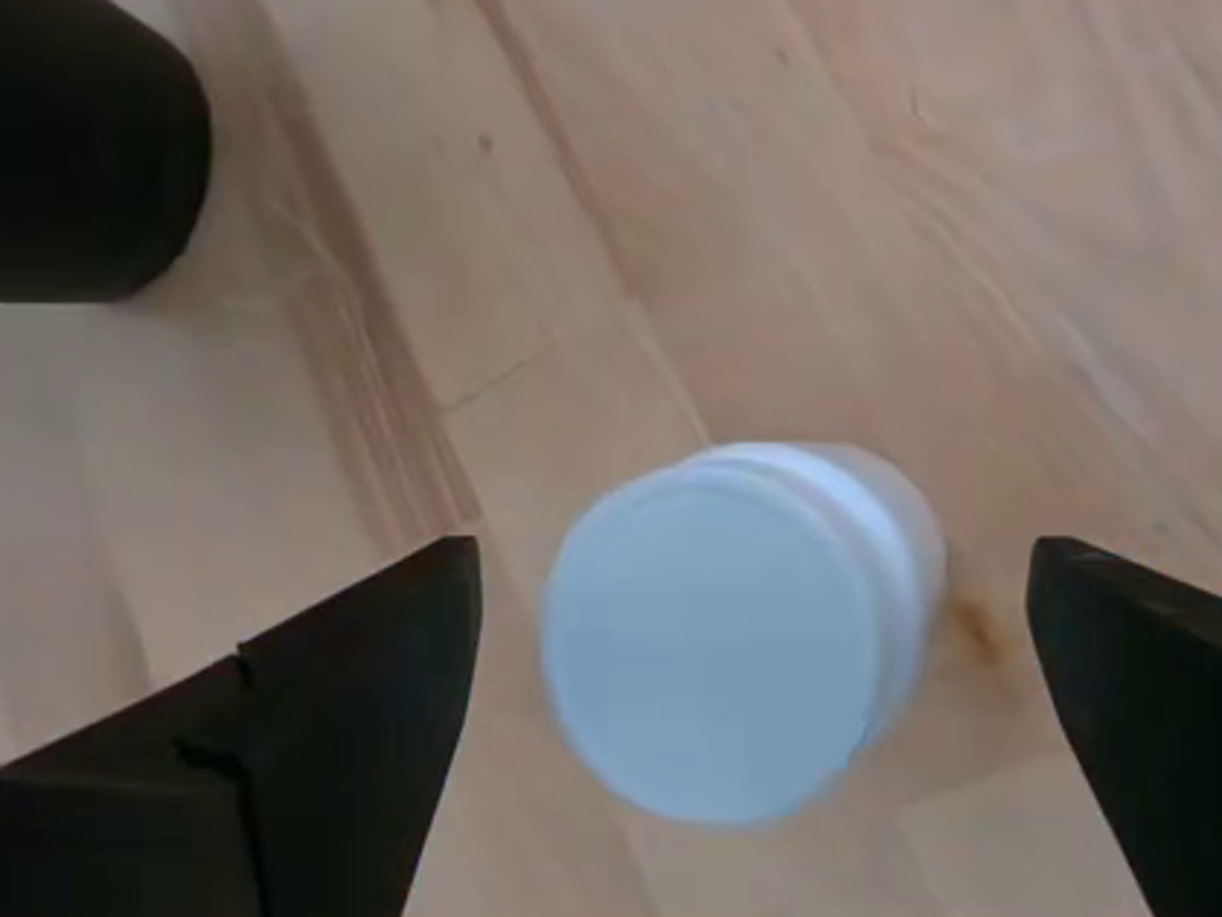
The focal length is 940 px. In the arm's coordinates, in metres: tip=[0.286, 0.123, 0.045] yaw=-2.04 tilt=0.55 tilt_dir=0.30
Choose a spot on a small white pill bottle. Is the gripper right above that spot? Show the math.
Small white pill bottle: at (728, 627)
Going straight down, the gripper lands at: (752, 569)
Offset right in the image ≈ 0.000 m
Offset up in the image ≈ -0.005 m
Image right, in the arm's axes = (cos(yaw), sin(yaw)) = (cos(-2.04), sin(-2.04)) = (-0.452, -0.892)
Image up, in the arm's axes = (-sin(yaw), cos(yaw)) = (0.892, -0.452)
Move = offset right × image right + offset up × image up = 0.000 × (-0.452, -0.892) + (-0.005) × (0.892, -0.452) = (-0.004, 0.002) m
New position = tip + move = (0.286, 0.123) + (-0.004, 0.002) = (0.282, 0.125) m
Distance to move = √((-0.004)² + 0.002²) = 0.004 m
Lined up (within 0.02 m)? 0.004 < 0.02, so yes
